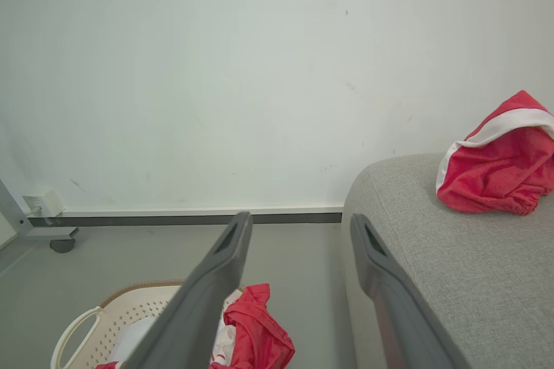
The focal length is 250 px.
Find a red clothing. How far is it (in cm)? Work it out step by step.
Pixel: (503, 167)
Edge pixels: (477, 127), (538, 200)
Size in pixels = sqrt((538 - 477)^2 + (200 - 127)^2) = 95 px
Physical size: about 10.5 cm
Depth = focal length * physical size / size in pixels = 250 * 10.5 / 95 = 27.6 cm
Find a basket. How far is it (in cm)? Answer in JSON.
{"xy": [137, 303], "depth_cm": 49.5}
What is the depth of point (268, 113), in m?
0.679
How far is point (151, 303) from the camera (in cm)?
50.5
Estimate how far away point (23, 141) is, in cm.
74.1
